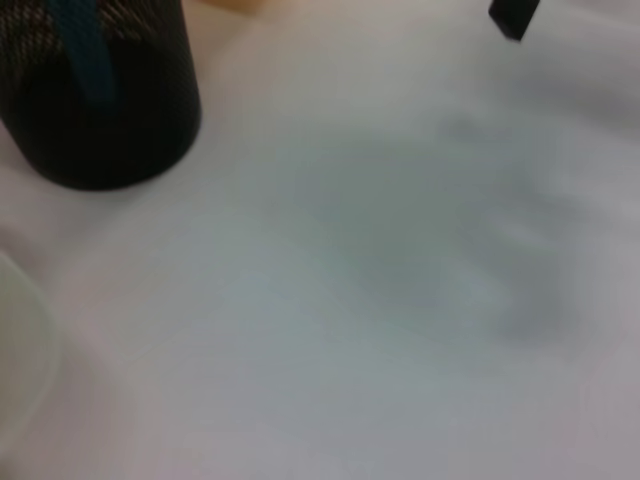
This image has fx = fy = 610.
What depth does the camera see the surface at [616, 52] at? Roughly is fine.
The surface at [616, 52] has a depth from the camera of 30 centimeters.
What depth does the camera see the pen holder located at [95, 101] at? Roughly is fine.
The pen holder located at [95, 101] has a depth from the camera of 21 centimeters.
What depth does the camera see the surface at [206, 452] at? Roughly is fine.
The surface at [206, 452] has a depth from the camera of 20 centimeters.
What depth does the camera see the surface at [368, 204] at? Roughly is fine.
The surface at [368, 204] has a depth from the camera of 25 centimeters.
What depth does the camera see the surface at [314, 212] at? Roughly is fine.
The surface at [314, 212] has a depth from the camera of 25 centimeters.
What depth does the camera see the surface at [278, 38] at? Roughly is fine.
The surface at [278, 38] has a depth from the camera of 30 centimeters.
